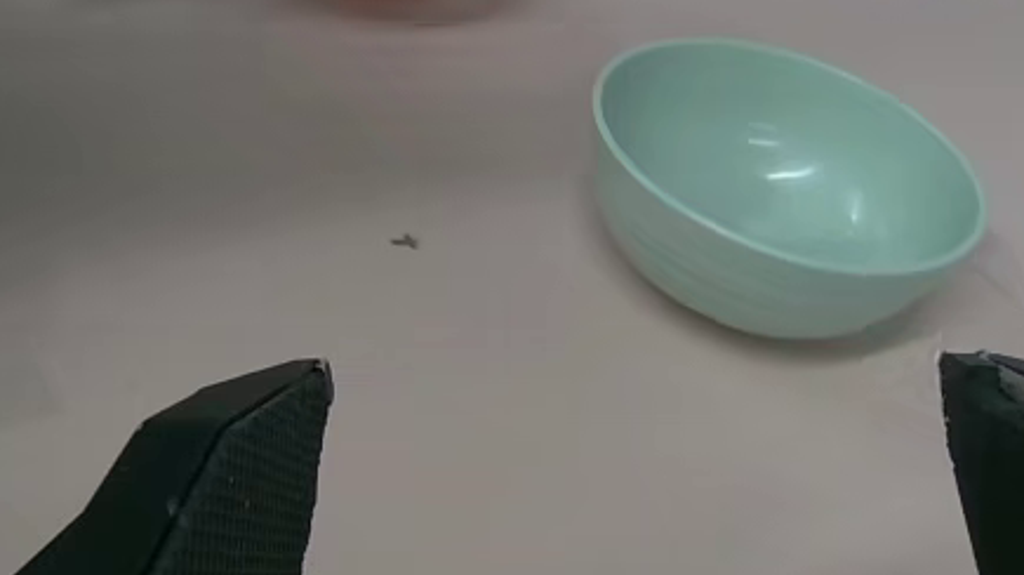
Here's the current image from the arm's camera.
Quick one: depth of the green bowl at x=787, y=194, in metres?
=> 0.336
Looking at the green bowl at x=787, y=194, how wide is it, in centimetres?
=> 11.3
